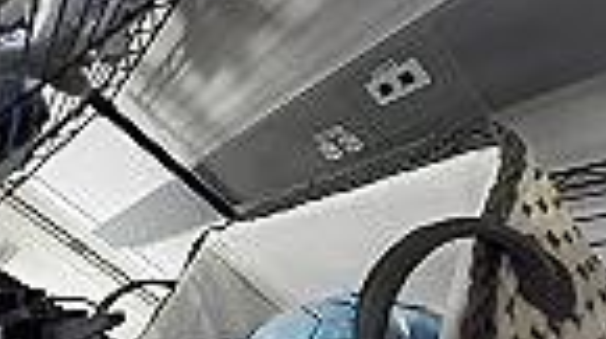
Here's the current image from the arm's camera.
### Please tell me the depth of the spot at [48, 257] as seen from the camera. Answer in a sentence.
The distance between the lens and the spot at [48, 257] is 2.499 m.

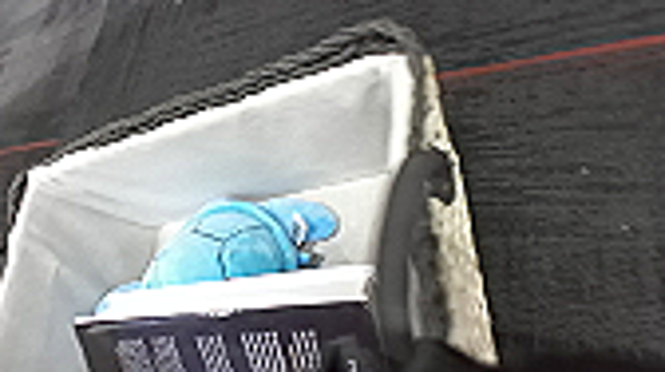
### Please tell me the depth of the basket located at [247, 148] as seen from the camera. Answer in a sentence.
The distance between the lens and the basket located at [247, 148] is 0.293 m.

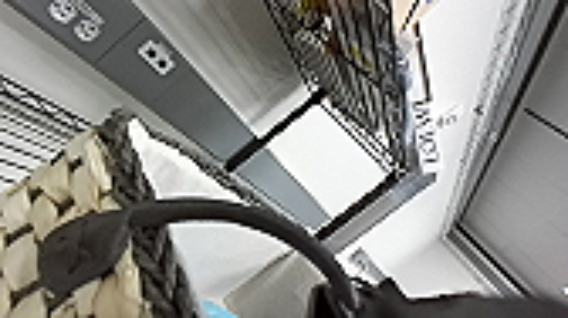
### Please tell me the depth of the spot at [495, 89] as seen from the camera. Answer in a sentence.
The distance between the lens and the spot at [495, 89] is 1.625 m.

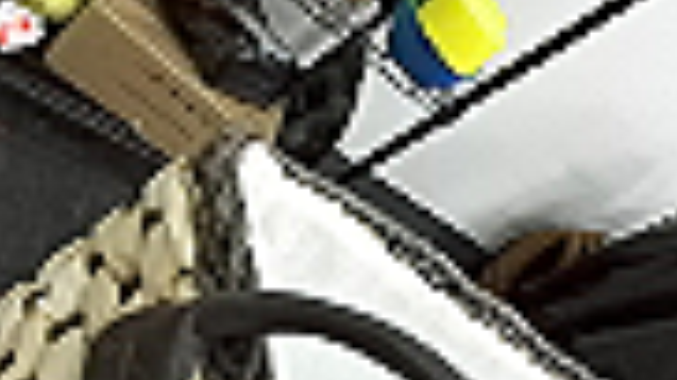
### Please tell me the depth of the spot at [241, 55] as seen from the camera. Answer in a sentence.
The distance between the lens and the spot at [241, 55] is 1.033 m.

